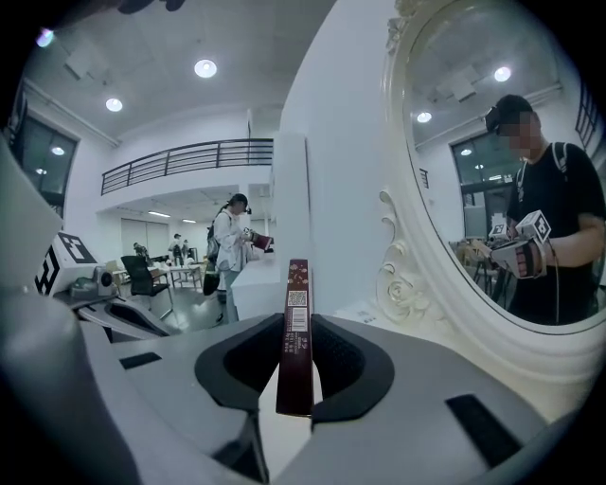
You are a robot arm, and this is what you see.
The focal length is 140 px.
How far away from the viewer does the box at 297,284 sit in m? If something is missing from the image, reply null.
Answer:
It's about 0.124 meters away.
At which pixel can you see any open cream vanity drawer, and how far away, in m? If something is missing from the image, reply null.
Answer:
null
